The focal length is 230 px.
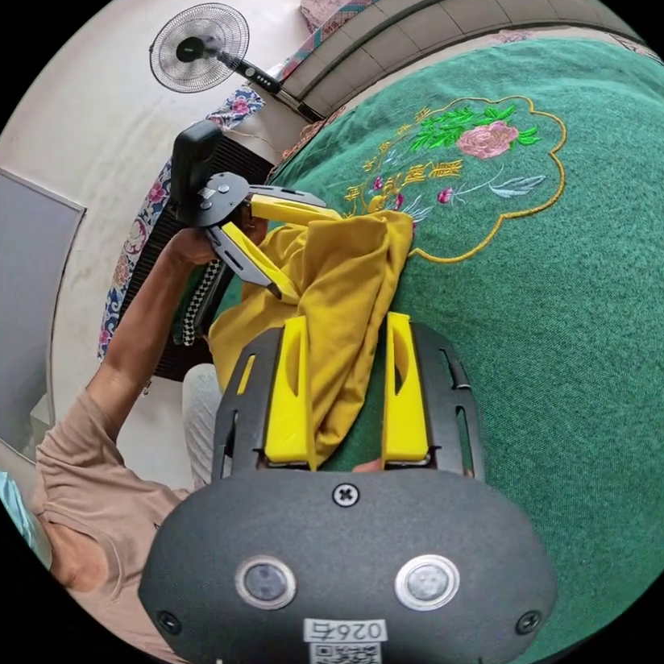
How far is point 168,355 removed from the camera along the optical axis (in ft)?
3.865

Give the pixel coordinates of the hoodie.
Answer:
[343, 277]

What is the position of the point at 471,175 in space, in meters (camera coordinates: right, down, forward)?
(0.135, -0.155, 0.163)

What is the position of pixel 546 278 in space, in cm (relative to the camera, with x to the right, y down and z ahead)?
(13.8, -3.4, 10.2)

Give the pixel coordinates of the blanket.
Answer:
[593, 317]

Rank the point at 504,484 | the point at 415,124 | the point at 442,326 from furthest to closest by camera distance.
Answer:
1. the point at 415,124
2. the point at 442,326
3. the point at 504,484

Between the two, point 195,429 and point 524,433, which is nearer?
point 524,433

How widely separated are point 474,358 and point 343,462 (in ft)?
0.485

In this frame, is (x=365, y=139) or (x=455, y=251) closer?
(x=455, y=251)

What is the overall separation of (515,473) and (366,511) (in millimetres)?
116

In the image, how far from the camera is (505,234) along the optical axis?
5.13 inches

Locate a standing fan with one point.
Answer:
(198, 35)

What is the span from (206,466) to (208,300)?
1.970 feet

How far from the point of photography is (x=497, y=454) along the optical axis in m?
0.102

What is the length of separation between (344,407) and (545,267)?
7.59 inches

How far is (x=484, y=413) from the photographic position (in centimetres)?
11.7

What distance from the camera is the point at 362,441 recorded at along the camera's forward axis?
7.38 inches

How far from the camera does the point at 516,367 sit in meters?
0.109

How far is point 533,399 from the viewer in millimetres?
95

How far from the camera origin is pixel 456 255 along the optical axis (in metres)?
0.164
